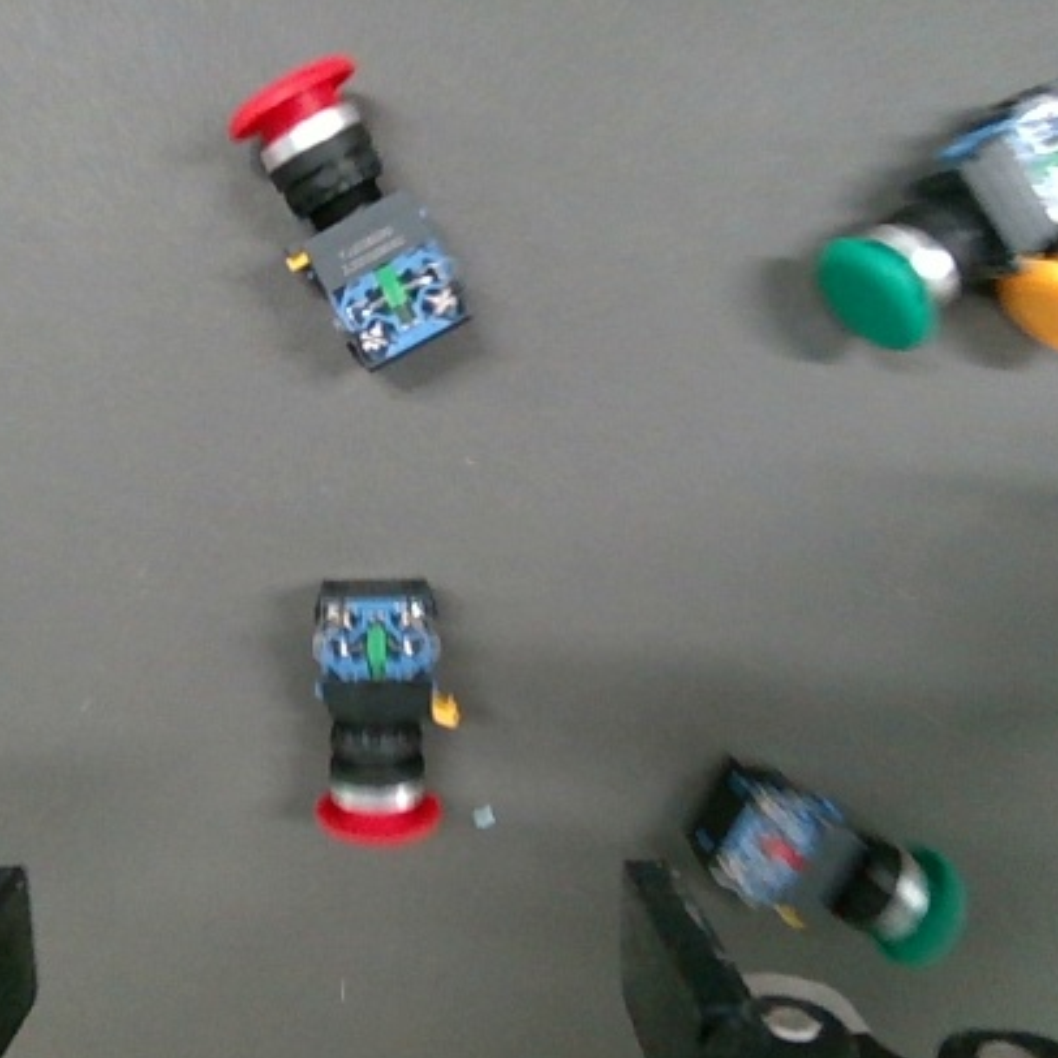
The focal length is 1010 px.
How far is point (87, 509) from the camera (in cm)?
31.2
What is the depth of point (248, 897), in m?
0.340
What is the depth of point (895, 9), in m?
0.295
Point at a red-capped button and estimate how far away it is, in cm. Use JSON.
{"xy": [379, 723], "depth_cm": 30.1}
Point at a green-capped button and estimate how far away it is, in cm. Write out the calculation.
Location: (882, 293)
Edges: (827, 243), (925, 341)
Size in the image = sqrt((925 - 827)**2 + (341 - 243)**2) = 139 px
True size ~ 4.0 cm
Depth = focal length * true size / size in the image = 1010 * 4.0 / 139 = 29.1 cm
